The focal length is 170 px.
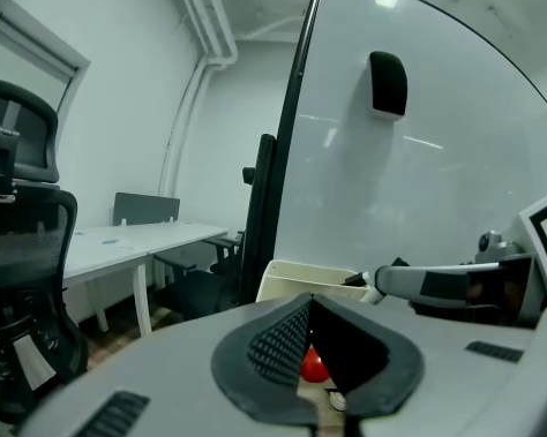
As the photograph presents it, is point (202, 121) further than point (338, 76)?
Yes

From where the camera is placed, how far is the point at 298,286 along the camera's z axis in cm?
18.3

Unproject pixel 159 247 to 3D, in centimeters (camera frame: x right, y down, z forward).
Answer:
(-65.5, 16.7, 94.8)

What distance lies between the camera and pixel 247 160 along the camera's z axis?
1867 mm

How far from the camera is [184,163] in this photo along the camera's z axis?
1963 millimetres

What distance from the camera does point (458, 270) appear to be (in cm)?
8.1

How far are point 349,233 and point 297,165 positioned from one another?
0.118m

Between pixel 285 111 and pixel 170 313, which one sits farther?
pixel 170 313

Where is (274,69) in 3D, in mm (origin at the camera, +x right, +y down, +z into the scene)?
(-69, -1822, 1747)

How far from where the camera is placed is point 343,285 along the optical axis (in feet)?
0.623

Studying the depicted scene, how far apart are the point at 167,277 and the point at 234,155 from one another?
1546 mm

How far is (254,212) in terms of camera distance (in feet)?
0.749

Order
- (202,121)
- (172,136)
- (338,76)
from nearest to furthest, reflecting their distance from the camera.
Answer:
(338,76) → (172,136) → (202,121)

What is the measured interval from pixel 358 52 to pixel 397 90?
4.51 inches

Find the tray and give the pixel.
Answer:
[297,278]

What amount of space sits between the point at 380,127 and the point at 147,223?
1.775 m

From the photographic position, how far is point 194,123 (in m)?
1.924

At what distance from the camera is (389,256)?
0.214 meters
